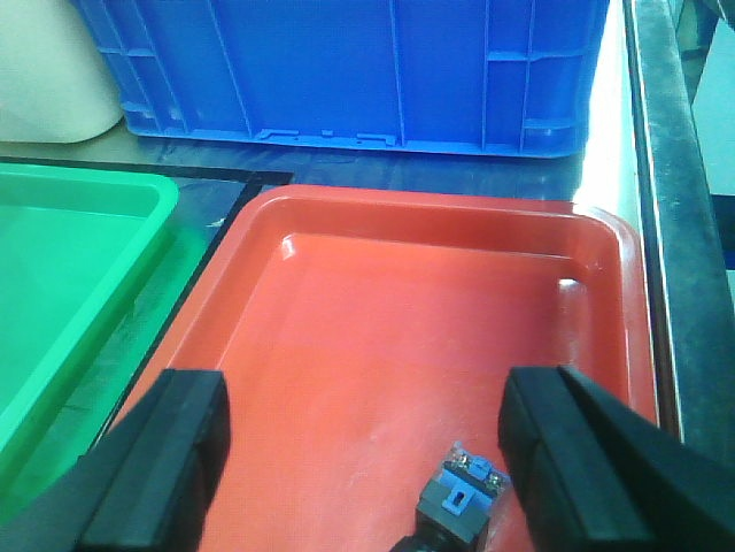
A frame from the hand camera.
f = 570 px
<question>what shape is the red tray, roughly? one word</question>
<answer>Rectangular</answer>
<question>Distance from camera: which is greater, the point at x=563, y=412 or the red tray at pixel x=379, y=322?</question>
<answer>The red tray at pixel x=379, y=322 lies farther out.</answer>
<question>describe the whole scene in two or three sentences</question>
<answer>A wrist or gripper camera looks down at a red tray holding a small black object with a blue end, with two blurry dark gripper fingers in the foreground. A green tray is on the left and a blue plastic crate is behind. Part of a rounded whitish container shows at the top left.</answer>
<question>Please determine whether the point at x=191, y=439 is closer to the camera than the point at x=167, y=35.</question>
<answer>yes</answer>
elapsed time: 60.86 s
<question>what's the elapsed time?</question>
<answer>The elapsed time is 60.86 s.</answer>
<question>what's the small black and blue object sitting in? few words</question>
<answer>In the red tray</answer>
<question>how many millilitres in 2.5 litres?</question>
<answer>2500 mL</answer>
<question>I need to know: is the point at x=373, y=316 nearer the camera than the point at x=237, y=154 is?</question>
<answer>yes</answer>
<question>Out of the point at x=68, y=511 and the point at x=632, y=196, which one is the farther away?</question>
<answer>The more distant is the point at x=632, y=196.</answer>
